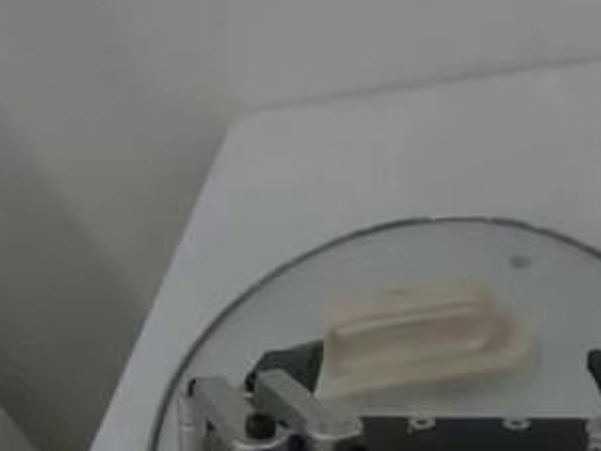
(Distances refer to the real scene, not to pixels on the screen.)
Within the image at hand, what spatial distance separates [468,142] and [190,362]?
27.4 cm

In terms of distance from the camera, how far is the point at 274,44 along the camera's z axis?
62.0cm

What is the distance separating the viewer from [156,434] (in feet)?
1.187

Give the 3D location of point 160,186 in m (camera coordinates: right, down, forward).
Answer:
(-0.142, -0.041, 0.724)

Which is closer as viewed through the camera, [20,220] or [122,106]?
[122,106]

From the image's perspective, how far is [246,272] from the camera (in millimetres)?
455

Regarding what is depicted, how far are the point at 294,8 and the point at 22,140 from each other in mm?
308

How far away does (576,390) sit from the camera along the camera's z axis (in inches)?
12.11

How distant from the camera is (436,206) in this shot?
0.463 meters

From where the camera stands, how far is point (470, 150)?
511 millimetres

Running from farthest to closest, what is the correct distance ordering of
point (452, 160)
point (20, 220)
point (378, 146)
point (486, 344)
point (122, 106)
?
1. point (20, 220)
2. point (122, 106)
3. point (378, 146)
4. point (452, 160)
5. point (486, 344)

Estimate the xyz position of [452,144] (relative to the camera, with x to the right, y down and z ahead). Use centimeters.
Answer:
(12.4, -6.6, 52.6)

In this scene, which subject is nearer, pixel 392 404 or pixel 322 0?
pixel 392 404

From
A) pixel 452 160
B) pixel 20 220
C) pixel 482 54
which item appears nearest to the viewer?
pixel 452 160

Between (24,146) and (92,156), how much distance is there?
65 mm

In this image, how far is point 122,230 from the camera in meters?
0.762

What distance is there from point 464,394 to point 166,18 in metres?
0.449

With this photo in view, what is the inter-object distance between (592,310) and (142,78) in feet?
1.562

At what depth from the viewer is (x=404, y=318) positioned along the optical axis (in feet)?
0.991

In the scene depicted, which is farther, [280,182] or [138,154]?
[138,154]

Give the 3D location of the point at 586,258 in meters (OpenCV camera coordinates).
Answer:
(0.173, 0.021, 0.377)

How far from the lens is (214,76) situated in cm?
64.6

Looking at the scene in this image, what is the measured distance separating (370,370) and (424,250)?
12.6 cm
